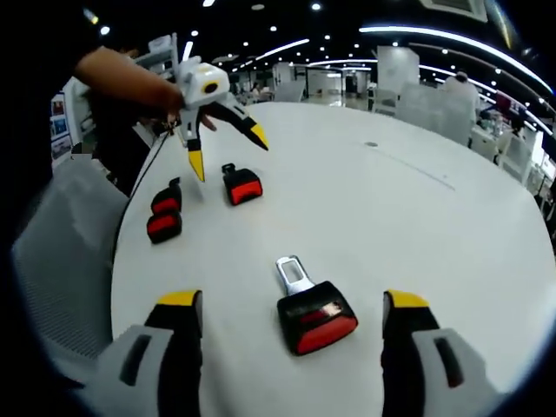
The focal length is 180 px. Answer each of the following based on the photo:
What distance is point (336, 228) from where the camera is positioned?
207mm

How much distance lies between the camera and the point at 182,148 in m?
0.592

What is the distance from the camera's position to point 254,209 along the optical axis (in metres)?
0.247

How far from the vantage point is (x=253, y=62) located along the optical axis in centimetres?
468.8

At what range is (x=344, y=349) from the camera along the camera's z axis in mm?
104

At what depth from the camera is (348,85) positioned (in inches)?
179.87

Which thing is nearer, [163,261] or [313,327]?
[313,327]

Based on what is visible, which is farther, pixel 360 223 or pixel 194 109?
pixel 194 109

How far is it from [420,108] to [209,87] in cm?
100.6

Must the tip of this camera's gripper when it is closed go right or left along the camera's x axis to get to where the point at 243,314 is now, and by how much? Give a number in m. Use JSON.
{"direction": "left", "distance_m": 0.038}

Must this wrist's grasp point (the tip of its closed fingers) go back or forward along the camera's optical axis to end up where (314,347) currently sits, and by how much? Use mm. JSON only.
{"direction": "back", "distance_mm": 27}

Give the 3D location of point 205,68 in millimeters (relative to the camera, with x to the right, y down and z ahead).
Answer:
(-116, -214, 189)

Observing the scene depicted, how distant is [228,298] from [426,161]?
1.675 feet

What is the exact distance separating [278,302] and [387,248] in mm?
132

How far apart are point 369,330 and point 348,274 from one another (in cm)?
5.9

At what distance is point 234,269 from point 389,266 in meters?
0.158

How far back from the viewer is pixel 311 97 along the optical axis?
5.139 metres

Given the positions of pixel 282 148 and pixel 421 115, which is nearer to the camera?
pixel 282 148

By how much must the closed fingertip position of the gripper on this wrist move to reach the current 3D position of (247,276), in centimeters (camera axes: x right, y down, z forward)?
(-3.9, 0.0, 4.0)

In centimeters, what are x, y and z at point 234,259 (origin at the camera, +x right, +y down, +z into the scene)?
(-5.2, 4.9, 18.4)

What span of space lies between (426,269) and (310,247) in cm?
13.4

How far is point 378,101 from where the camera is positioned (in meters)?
2.240

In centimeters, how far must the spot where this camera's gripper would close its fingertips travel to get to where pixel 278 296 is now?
2.6

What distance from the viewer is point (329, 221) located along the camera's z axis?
0.216 m

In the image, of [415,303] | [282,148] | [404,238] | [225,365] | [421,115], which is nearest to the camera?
[415,303]

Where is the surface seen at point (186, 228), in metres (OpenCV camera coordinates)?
(-0.135, 0.021, 0.228)

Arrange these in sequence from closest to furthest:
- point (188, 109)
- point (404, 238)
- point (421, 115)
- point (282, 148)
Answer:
1. point (404, 238)
2. point (188, 109)
3. point (282, 148)
4. point (421, 115)
